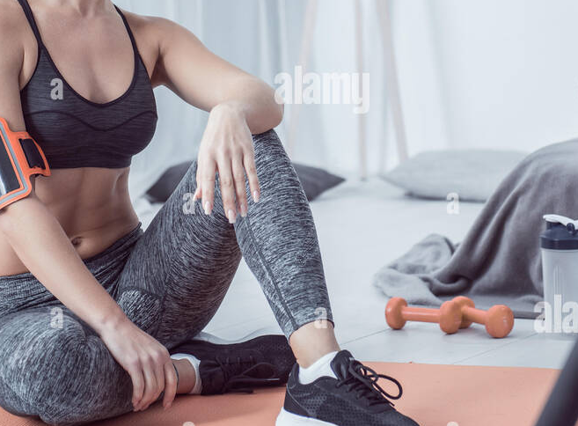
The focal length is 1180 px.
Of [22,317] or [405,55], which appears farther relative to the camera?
[405,55]

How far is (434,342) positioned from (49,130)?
823mm

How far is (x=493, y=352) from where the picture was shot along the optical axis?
6.69 ft

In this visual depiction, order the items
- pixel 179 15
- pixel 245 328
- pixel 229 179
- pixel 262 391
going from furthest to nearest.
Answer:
pixel 179 15 → pixel 245 328 → pixel 262 391 → pixel 229 179

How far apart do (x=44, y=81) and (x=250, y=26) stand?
2.35m

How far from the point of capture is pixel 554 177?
7.40 ft

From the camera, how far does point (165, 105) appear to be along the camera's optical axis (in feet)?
12.0

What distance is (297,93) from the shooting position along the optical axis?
13.3ft

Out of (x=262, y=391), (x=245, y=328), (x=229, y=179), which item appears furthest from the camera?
(x=245, y=328)

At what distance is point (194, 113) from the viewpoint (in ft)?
12.4

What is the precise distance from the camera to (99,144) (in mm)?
1707

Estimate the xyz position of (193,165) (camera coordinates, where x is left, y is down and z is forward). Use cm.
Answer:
(14, -7, 176)

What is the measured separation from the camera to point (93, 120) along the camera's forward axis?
168cm

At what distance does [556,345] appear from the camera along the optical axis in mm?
2058

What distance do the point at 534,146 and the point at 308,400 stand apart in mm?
2556

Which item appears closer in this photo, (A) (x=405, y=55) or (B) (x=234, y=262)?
(B) (x=234, y=262)

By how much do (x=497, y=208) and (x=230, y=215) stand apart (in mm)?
960

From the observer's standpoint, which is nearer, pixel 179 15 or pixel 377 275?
pixel 377 275

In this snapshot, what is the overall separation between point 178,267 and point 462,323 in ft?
2.23

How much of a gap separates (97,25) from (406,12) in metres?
2.51

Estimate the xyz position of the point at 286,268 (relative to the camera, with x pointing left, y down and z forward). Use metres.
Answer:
(0.00, 0.07, 1.60)

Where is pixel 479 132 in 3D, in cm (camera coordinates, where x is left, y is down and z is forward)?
(-66, -28, 407)

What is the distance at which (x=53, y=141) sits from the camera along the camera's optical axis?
1.67 metres
